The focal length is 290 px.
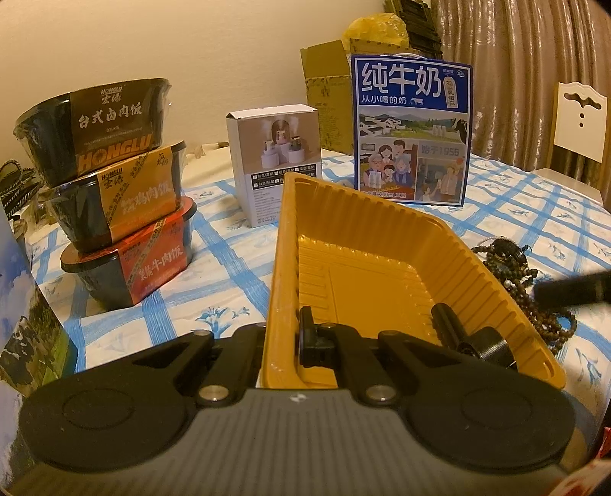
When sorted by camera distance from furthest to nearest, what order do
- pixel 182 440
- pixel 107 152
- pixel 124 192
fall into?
pixel 124 192 > pixel 107 152 > pixel 182 440

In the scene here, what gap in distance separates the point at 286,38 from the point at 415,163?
1.045 meters

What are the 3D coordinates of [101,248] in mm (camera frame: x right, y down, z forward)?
(-223, 8, 269)

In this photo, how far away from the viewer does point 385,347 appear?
84 millimetres

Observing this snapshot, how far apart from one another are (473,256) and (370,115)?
329 mm

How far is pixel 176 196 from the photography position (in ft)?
1.137

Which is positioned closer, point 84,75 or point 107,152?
point 107,152

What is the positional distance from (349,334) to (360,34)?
1464mm

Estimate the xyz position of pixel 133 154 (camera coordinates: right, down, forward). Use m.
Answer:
(-0.187, -0.100, 0.274)

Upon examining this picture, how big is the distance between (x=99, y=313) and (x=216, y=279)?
168mm

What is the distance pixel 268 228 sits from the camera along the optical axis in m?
0.468

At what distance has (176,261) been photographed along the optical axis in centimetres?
36.1

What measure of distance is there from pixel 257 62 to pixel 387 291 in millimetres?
1200

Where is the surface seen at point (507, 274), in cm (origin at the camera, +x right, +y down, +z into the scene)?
(25.7, 4.0, 27.8)

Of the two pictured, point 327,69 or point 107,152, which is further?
point 327,69

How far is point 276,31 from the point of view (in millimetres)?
1048

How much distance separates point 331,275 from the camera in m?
0.279

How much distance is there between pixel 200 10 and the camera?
0.842 m

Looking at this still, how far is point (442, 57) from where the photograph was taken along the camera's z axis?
1486mm

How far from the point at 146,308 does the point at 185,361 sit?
0.915 ft

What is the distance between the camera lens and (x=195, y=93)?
101.2cm

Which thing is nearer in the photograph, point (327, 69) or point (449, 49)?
point (327, 69)

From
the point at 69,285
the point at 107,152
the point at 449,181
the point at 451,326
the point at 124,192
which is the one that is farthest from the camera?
the point at 449,181
